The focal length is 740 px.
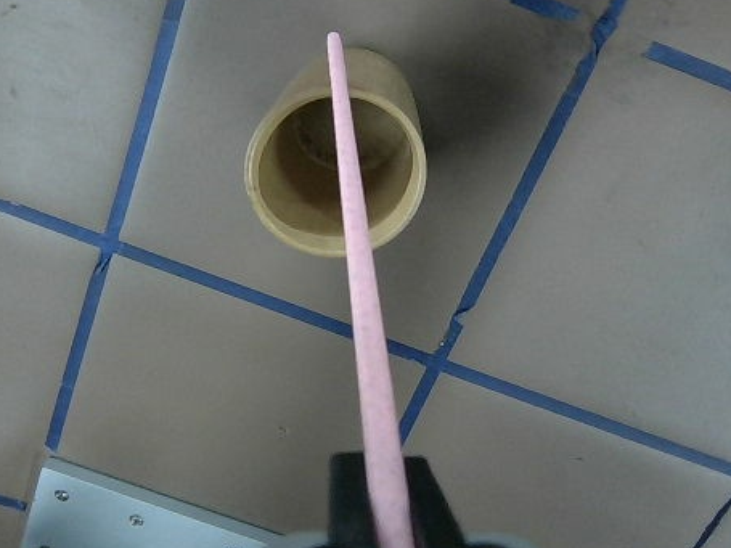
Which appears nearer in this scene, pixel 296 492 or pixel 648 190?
pixel 648 190

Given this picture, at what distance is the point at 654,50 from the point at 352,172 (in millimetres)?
282

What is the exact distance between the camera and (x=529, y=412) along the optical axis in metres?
0.530

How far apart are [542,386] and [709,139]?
19.3cm

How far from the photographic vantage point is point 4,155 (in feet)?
1.538

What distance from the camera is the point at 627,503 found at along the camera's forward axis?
559mm

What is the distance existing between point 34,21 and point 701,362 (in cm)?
47.9

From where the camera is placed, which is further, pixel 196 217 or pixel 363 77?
pixel 196 217

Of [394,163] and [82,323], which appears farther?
[82,323]

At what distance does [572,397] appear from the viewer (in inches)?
20.63

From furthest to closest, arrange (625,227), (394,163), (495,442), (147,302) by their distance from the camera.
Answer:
(495,442), (147,302), (625,227), (394,163)

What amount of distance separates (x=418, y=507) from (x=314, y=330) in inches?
14.78

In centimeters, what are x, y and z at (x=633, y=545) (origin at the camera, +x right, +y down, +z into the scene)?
(19.9, 20.2, 57.5)

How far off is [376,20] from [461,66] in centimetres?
5.7

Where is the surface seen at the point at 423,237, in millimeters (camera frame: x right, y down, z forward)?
(37, -24, 479)

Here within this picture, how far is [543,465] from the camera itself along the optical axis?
54.8 centimetres

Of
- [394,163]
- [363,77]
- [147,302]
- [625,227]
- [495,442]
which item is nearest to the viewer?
[363,77]

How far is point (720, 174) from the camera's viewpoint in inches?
17.92

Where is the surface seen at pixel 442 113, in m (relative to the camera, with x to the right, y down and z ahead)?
(0.047, -0.097, 0.446)

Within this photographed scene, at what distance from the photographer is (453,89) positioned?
44.0 cm

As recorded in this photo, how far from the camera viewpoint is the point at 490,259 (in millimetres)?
484

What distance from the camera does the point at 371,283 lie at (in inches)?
7.23

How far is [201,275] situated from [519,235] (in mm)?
211
